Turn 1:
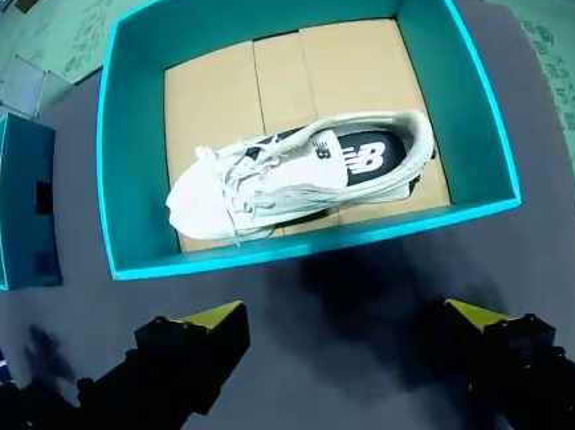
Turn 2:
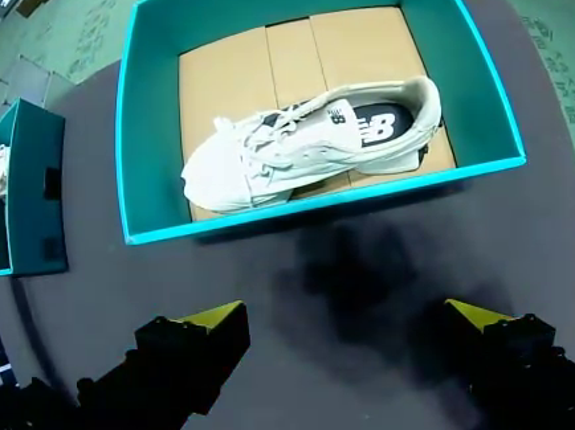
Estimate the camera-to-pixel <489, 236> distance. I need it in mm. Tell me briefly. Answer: Looking through the camera, pixel <489, 236> is about 302 mm away.
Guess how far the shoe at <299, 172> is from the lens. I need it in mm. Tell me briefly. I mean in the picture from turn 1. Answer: From where the picture was taken, the shoe at <299, 172> is about 245 mm away.
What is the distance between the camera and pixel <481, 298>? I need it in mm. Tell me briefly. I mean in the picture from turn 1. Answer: The range from the camera to pixel <481, 298> is 298 mm.
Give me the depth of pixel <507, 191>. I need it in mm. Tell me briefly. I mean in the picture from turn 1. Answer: The estimated depth of pixel <507, 191> from the camera is 178 mm.
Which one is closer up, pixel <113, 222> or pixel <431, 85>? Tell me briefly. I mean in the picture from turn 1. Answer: Between pixel <113, 222> and pixel <431, 85>, the one closer to the camera is pixel <113, 222>.
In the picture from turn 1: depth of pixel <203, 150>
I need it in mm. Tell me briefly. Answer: Looking through the camera, pixel <203, 150> is about 273 mm away.
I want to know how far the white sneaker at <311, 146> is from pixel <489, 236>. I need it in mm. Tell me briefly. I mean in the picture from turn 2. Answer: From the white sneaker at <311, 146> to pixel <489, 236> it is 270 mm.
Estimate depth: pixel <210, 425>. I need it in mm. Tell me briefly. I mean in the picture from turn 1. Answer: Pixel <210, 425> lies at roughly 356 mm from the camera.
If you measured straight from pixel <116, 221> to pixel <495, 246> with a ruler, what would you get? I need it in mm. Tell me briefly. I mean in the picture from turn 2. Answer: A straight line from pixel <116, 221> to pixel <495, 246> would be 566 mm long.
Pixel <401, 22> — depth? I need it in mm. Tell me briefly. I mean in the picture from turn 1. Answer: Seen from the camera, pixel <401, 22> lies at a depth of 299 mm.
